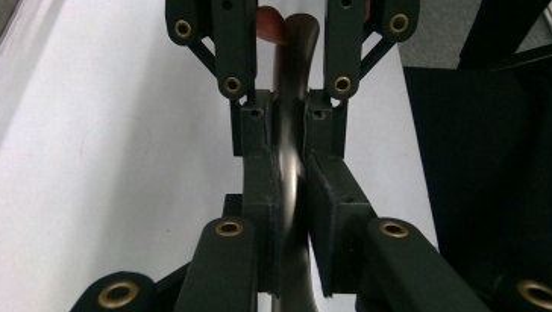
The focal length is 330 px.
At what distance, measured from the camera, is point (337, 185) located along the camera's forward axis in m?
0.080

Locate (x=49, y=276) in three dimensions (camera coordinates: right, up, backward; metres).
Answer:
(-0.109, -0.058, -0.153)

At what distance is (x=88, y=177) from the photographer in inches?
6.87

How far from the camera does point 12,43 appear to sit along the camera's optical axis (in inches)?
8.48

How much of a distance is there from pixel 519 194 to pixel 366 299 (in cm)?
24.3

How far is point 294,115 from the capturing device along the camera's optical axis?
112 mm

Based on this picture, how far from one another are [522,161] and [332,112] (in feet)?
0.791

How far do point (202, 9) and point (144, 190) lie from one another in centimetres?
11.1

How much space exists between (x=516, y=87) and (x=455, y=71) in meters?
0.050

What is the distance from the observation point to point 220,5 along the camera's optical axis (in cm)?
8.7

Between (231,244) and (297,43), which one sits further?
(297,43)

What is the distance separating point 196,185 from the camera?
17.3 cm

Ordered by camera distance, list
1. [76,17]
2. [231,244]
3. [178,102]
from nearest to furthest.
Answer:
[231,244] < [178,102] < [76,17]

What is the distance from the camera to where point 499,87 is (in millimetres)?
296

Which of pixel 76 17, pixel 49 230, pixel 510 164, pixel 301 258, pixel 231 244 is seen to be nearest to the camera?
pixel 231 244

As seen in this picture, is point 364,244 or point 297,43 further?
point 297,43

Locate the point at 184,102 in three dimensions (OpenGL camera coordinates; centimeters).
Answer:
(-5.5, 3.2, -19.5)

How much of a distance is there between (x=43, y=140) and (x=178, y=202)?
0.092 metres

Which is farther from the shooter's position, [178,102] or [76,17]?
[76,17]

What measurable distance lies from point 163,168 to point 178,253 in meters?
0.047

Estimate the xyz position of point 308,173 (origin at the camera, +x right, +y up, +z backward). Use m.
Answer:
(0.010, -0.005, -0.098)

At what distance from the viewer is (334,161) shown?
92 millimetres

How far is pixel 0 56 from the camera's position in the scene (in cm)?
21.0
